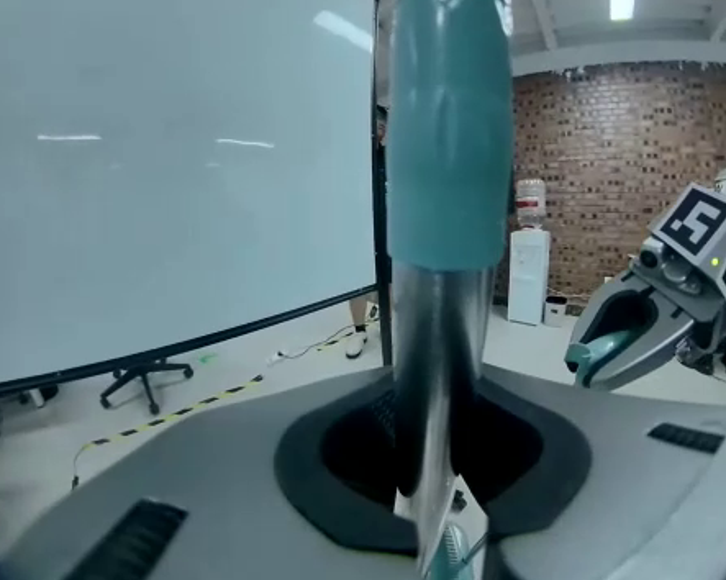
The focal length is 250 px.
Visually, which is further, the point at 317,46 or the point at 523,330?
the point at 523,330

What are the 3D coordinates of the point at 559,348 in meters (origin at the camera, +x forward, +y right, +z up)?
(1.480, 1.404, -0.497)

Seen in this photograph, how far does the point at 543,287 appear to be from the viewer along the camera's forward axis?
5.739 feet

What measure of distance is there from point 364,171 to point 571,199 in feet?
7.057

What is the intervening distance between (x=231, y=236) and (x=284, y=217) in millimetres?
105

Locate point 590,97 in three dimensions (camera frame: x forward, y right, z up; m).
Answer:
(1.141, 1.918, 1.624)

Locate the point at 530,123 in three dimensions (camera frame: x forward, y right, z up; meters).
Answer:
(1.628, 1.524, 1.538)

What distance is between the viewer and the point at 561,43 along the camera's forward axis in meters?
1.088

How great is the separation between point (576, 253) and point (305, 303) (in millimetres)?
2357

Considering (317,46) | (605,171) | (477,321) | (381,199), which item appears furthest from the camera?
(605,171)

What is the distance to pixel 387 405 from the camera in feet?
0.252

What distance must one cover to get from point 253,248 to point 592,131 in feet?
8.500

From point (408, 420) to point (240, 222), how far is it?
17.29 inches

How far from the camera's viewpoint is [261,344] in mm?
2040

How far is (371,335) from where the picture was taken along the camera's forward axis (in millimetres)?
2113

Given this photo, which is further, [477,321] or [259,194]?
[259,194]

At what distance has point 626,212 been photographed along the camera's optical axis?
1270 mm

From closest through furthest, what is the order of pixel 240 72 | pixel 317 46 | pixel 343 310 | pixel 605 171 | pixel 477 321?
pixel 477 321 < pixel 240 72 < pixel 317 46 < pixel 605 171 < pixel 343 310

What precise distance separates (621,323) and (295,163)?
0.564m

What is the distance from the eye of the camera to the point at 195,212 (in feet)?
1.196

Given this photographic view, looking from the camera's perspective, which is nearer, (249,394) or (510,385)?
(510,385)

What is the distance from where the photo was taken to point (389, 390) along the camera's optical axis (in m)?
0.077

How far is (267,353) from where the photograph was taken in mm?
1919
